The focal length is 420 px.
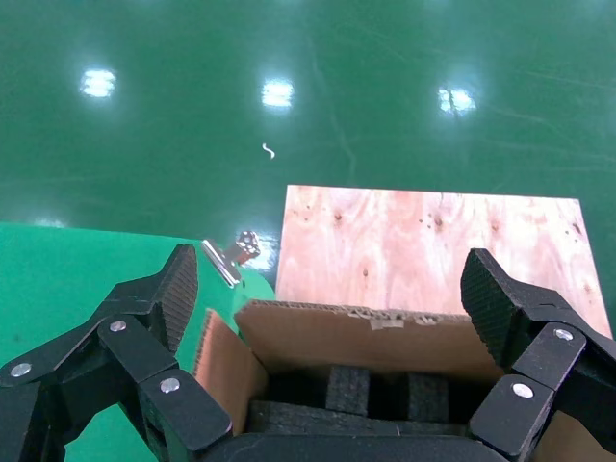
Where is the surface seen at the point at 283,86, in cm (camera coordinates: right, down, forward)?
(-4.2, -24.5, 71.2)

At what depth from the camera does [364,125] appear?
667mm

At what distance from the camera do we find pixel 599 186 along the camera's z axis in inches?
23.57

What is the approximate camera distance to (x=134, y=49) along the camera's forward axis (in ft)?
2.517

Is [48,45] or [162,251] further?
[48,45]

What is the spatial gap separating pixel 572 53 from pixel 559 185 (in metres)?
0.273

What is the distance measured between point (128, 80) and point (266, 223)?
38.7 centimetres

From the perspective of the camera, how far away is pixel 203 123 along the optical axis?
2.243 feet

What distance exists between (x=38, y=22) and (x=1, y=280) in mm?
557

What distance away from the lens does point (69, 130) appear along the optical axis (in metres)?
0.691

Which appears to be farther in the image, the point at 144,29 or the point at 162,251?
the point at 144,29

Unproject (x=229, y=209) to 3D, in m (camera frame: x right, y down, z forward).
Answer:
(-0.113, -0.031, 0.606)

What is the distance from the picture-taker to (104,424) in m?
0.441

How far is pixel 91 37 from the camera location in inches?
31.11

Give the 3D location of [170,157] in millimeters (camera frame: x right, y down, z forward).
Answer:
(-215, -115, 657)

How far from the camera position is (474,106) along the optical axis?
2.207 feet

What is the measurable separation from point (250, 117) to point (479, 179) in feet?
1.207

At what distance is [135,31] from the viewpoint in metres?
0.789

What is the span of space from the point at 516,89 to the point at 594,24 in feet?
0.702

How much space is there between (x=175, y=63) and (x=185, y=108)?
0.110 m
